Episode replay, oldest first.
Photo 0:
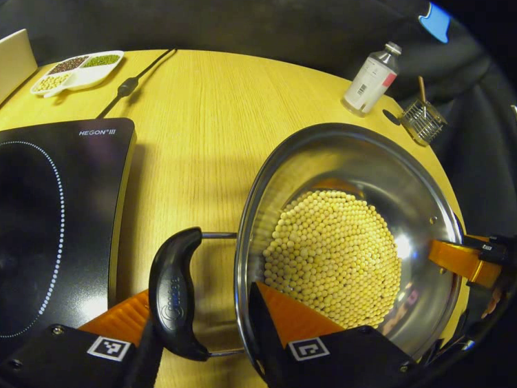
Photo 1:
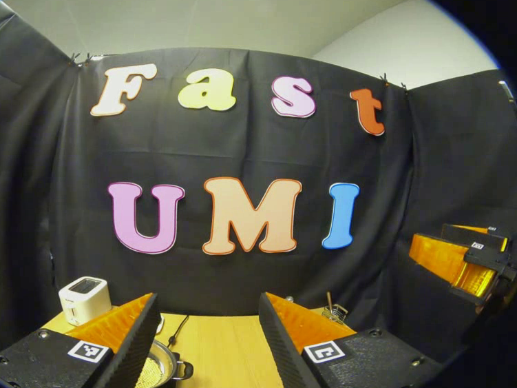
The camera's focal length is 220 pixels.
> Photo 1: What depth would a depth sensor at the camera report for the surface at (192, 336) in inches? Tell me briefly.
Its depth is about 24.2 in.
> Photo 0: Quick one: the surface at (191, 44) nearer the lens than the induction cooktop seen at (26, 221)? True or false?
False.
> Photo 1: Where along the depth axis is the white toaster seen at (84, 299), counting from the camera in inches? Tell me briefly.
The depth is 18.8 in.
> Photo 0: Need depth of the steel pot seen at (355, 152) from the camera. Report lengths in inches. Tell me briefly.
The steel pot seen at (355, 152) sits about 7.7 in away.
